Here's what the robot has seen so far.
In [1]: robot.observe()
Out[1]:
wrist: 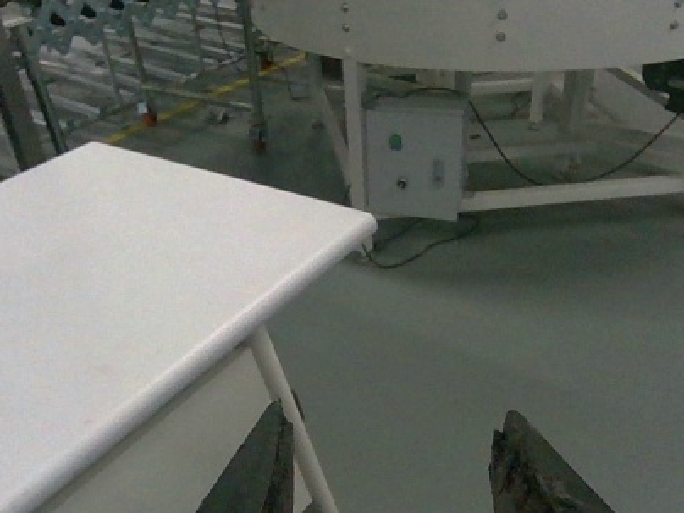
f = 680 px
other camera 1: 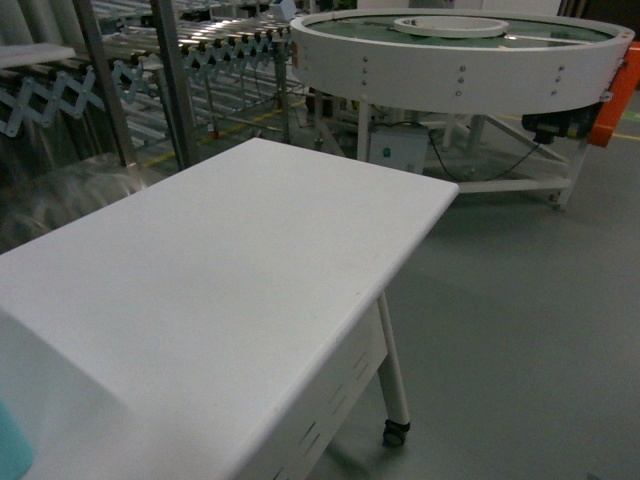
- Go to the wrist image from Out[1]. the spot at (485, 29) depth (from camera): 1538 mm
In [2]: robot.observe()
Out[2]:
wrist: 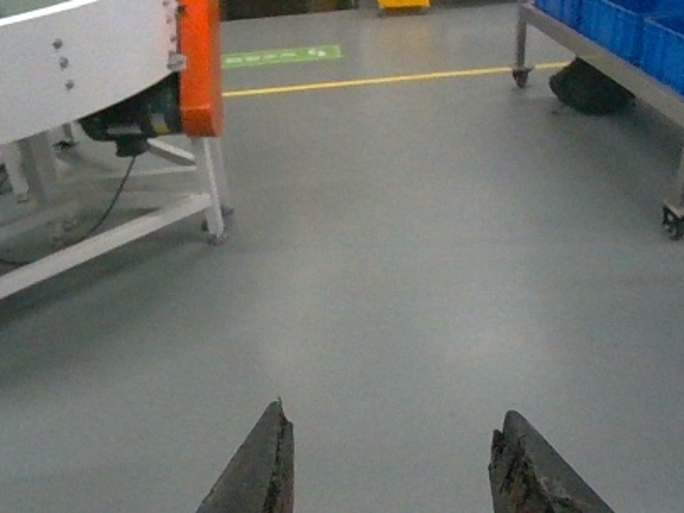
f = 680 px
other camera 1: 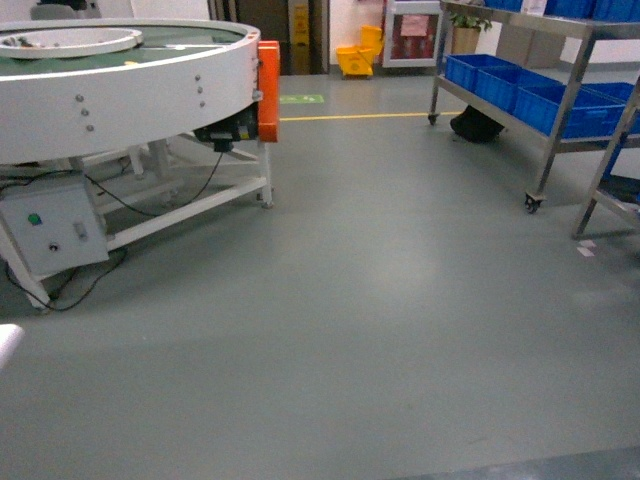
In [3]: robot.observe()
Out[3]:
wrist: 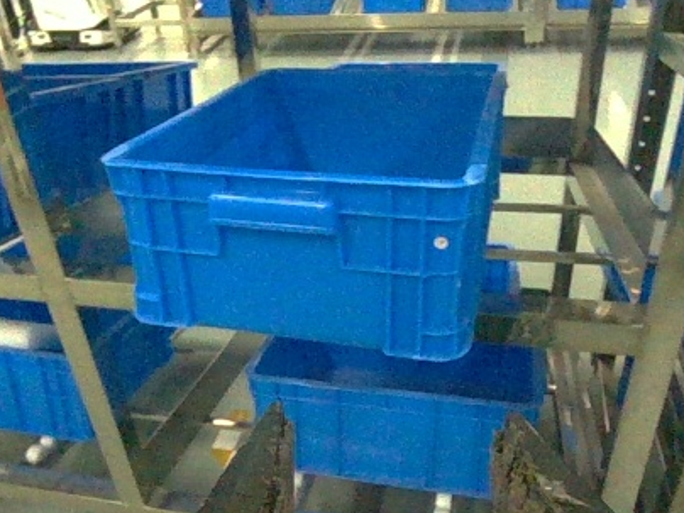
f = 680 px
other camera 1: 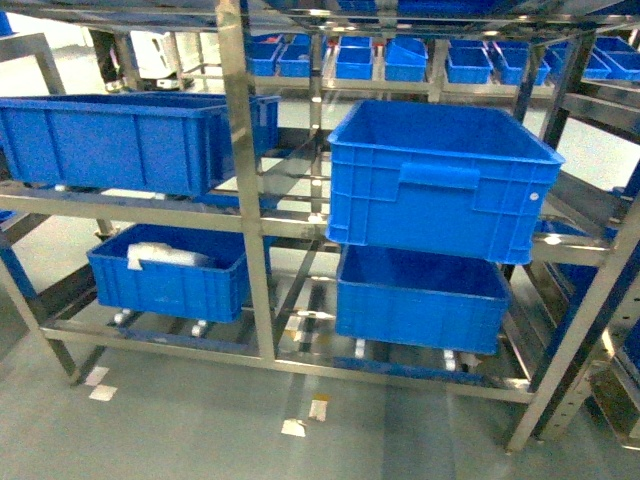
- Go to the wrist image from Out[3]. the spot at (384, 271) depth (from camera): 552 mm
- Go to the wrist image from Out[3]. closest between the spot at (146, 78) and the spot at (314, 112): the spot at (314, 112)
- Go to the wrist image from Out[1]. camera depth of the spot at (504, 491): 90 mm
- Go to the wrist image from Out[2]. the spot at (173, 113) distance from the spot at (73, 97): 364 mm
